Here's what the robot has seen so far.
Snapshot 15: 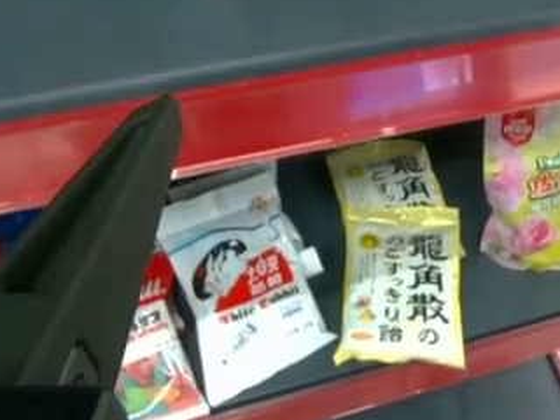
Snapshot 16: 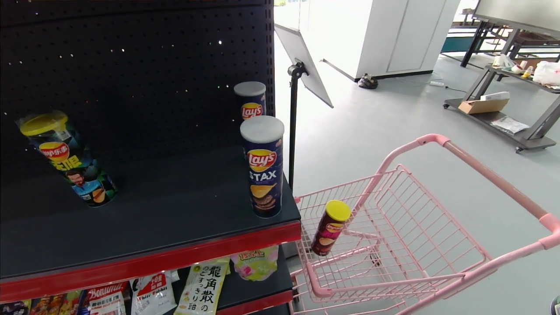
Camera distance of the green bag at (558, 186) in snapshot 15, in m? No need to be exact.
About 0.60 m
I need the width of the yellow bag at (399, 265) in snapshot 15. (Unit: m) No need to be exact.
About 0.12 m
